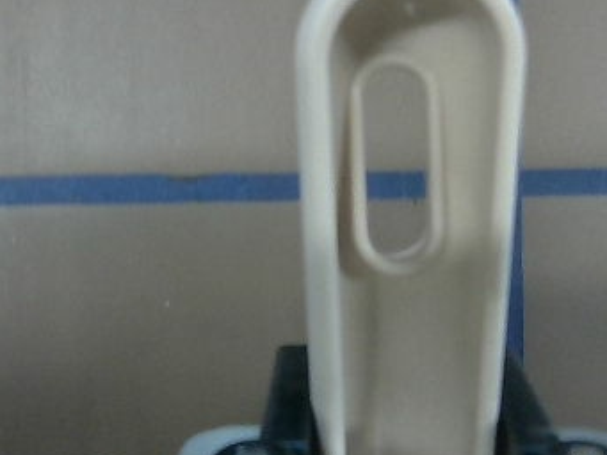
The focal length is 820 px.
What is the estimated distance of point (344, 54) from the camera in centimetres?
13.0

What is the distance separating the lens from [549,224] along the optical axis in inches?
11.24

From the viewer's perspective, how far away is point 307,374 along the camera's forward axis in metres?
0.143

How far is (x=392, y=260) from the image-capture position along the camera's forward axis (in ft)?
0.496

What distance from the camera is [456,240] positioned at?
0.144 m

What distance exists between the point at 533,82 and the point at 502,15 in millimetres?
166

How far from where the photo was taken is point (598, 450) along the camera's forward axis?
0.364ft

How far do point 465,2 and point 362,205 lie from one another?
0.040 m

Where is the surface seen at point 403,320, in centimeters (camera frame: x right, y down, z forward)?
(1.8, 1.7, 15.1)

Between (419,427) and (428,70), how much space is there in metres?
0.065

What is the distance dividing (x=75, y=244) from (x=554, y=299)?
16.5 cm

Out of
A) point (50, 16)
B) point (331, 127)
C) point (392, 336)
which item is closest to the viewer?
point (331, 127)

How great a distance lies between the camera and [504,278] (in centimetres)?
13.8

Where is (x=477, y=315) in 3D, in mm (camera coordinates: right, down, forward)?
(30, 15, 141)

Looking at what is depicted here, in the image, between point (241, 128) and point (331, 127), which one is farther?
point (241, 128)

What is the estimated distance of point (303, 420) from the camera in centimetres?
12.9

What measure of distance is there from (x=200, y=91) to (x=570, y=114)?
0.424 feet

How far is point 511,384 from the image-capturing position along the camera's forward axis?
142mm

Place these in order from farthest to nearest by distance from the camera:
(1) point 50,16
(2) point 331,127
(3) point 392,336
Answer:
1. (1) point 50,16
2. (3) point 392,336
3. (2) point 331,127

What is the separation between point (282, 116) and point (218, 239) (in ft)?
0.154

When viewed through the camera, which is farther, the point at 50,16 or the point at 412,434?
the point at 50,16

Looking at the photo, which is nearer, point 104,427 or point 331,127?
point 331,127

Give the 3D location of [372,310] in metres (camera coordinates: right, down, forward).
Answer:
(0.013, 0.015, 0.151)
